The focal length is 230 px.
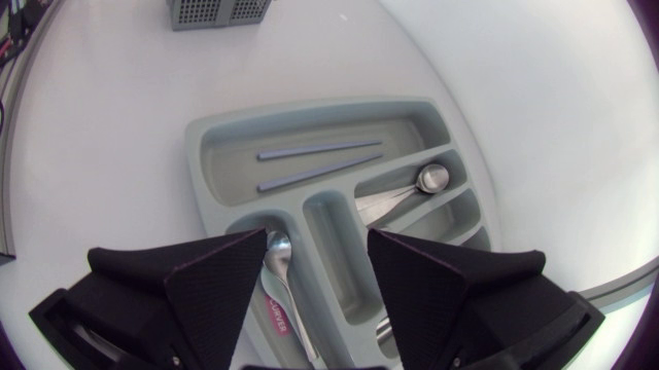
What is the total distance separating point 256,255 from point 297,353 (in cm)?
14.1

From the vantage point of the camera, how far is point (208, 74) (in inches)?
9.21

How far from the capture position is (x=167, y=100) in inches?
7.90

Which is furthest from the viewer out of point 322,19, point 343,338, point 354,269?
point 322,19

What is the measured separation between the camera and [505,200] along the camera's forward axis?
1.640ft

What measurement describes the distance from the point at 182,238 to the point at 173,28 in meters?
0.269

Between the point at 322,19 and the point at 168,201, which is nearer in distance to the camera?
the point at 168,201

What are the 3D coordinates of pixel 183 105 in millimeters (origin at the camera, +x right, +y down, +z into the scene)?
(-143, -71, 208)

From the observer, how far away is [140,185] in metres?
0.164

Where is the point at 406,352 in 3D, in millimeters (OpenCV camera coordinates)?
(34, 71, 68)

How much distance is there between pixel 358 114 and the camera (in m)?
0.284

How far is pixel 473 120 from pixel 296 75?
506 mm

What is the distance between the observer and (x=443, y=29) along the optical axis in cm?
50.0

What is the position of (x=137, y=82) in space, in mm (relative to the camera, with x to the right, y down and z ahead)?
(-203, -101, 187)

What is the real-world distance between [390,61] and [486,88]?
286mm

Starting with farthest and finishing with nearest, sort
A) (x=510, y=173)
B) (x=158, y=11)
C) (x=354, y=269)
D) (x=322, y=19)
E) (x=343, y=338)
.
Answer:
(x=510, y=173)
(x=322, y=19)
(x=158, y=11)
(x=354, y=269)
(x=343, y=338)

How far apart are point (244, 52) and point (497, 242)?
629 mm

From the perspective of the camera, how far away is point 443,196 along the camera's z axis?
0.936 ft

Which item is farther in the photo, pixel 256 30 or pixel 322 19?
pixel 322 19

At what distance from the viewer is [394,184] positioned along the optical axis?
299mm

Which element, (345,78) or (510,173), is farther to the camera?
(510,173)

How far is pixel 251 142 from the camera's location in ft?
0.743

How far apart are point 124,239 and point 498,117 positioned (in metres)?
0.736
